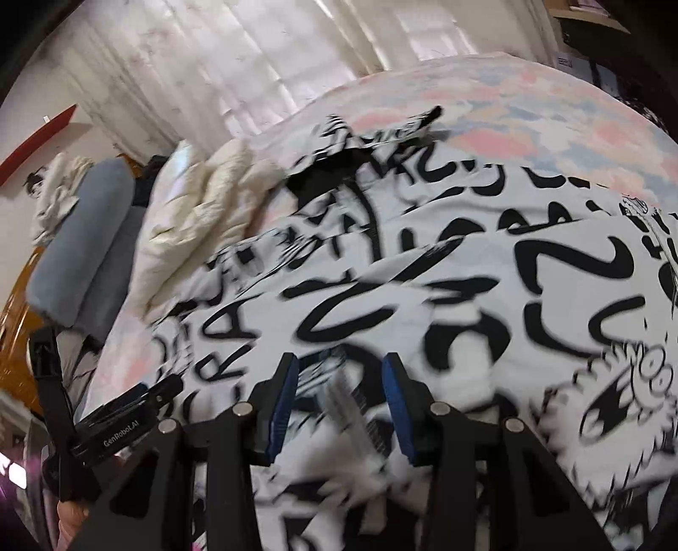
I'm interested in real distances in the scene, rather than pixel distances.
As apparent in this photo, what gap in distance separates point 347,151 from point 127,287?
868 millimetres

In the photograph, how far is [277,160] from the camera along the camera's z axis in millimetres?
548

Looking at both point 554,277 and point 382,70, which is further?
point 382,70

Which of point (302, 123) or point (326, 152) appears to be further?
point (302, 123)

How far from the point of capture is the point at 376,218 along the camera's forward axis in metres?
0.265

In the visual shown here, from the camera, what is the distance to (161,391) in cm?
17.2

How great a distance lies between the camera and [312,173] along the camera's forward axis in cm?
34.2

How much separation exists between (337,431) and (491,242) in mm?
178

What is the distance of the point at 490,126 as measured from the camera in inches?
11.26

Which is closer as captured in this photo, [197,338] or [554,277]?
[554,277]

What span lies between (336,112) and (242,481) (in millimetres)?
796

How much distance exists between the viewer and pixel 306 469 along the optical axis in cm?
12.7

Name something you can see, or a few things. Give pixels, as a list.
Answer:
- curtains (237, 55)

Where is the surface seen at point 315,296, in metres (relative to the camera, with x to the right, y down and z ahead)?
(-0.021, 0.004, 0.223)

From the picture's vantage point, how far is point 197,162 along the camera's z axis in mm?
342

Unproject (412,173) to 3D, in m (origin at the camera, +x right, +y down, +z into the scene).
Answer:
(0.082, -0.131, 0.261)

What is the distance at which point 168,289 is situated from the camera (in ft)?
1.147

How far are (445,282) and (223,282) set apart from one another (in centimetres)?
26.8
